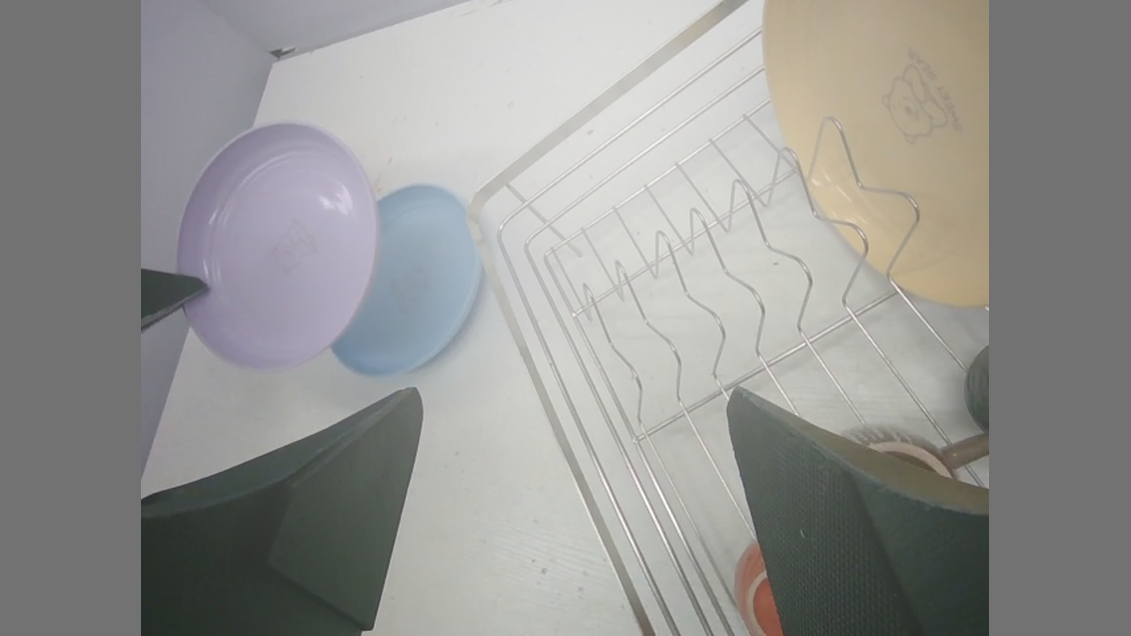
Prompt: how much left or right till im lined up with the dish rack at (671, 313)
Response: right 7.4 centimetres

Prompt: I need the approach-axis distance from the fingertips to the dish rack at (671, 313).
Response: approx. 17.8 centimetres

